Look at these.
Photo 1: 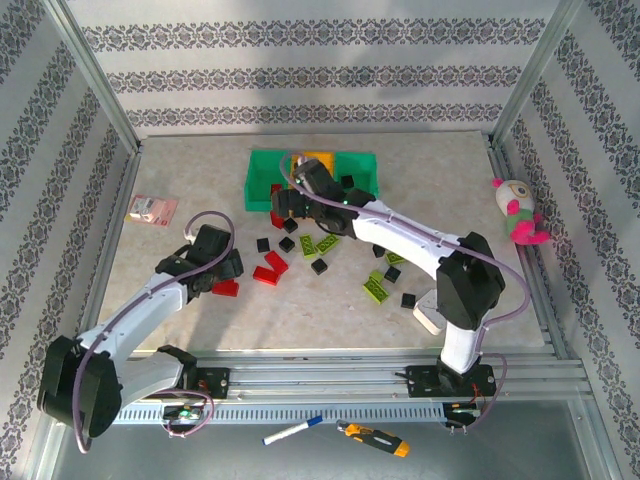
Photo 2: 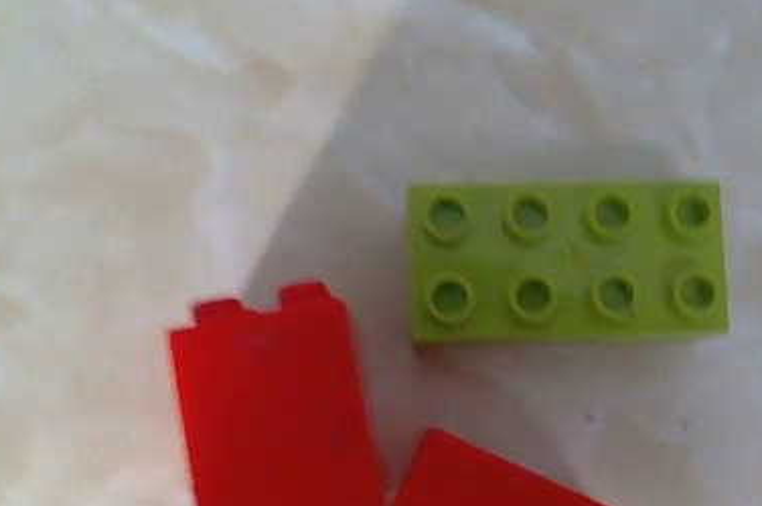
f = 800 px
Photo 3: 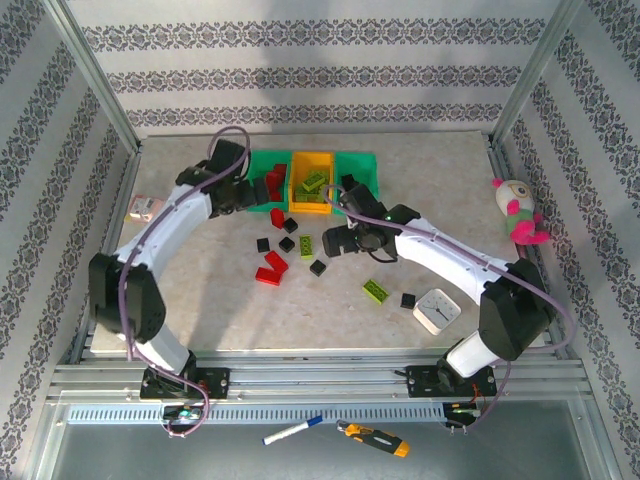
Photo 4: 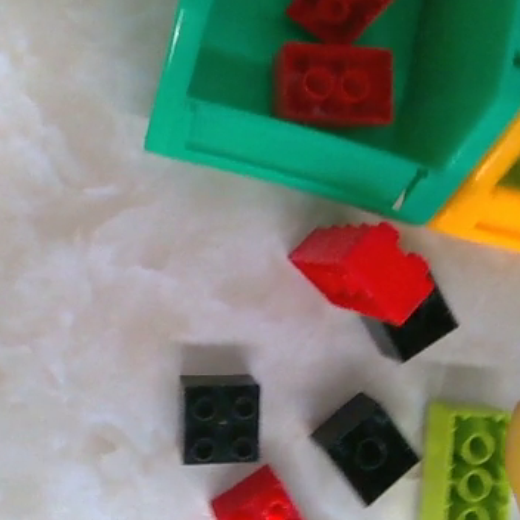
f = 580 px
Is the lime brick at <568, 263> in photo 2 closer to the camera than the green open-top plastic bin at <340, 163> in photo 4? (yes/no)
Yes

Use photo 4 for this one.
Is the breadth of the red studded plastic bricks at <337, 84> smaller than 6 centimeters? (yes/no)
Yes

